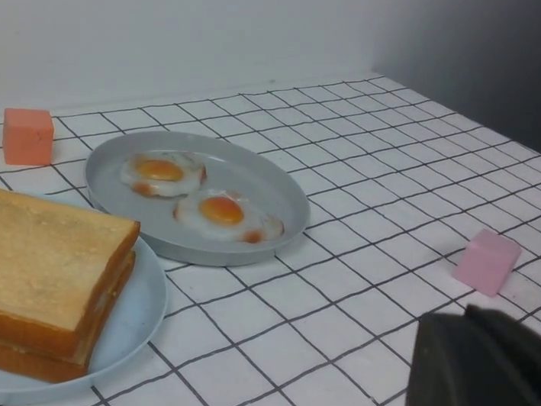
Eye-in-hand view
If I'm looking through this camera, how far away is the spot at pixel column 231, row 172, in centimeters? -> 62.2 centimeters
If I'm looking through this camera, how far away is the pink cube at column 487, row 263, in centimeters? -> 55.5 centimeters
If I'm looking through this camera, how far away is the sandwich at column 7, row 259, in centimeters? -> 37.2 centimeters
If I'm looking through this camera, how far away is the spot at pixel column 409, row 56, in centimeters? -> 103.1 centimeters
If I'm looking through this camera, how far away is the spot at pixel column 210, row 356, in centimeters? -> 41.4 centimeters
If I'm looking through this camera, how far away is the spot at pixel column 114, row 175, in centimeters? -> 56.1 centimeters
